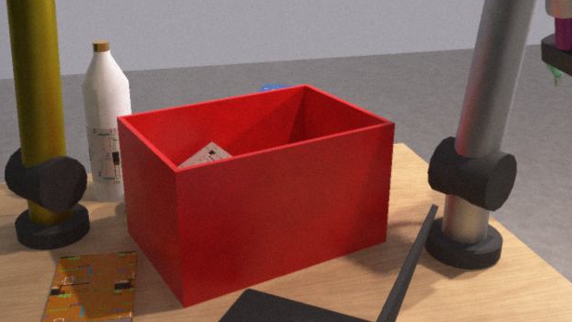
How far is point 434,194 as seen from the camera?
127.7 centimetres

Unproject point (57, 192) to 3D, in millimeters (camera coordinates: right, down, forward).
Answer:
(-385, 53, 1039)

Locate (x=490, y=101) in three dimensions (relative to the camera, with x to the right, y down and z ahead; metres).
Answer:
(0.309, -0.090, 0.954)

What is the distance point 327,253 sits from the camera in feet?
3.40

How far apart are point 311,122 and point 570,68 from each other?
0.47m

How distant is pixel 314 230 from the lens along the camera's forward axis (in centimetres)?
100.5

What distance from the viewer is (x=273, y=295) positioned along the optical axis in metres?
0.93

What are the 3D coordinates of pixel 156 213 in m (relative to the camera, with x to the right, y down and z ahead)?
(-0.198, 0.080, 0.949)

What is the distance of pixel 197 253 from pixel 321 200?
215 millimetres

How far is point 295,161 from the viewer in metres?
0.94

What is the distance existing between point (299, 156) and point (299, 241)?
0.15 metres

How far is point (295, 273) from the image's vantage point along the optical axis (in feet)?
3.31

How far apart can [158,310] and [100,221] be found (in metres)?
0.31

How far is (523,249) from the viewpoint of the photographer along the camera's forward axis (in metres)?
1.09

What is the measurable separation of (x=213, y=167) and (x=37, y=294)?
35.1 centimetres

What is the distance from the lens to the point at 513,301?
0.95 metres

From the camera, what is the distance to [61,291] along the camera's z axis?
0.94m
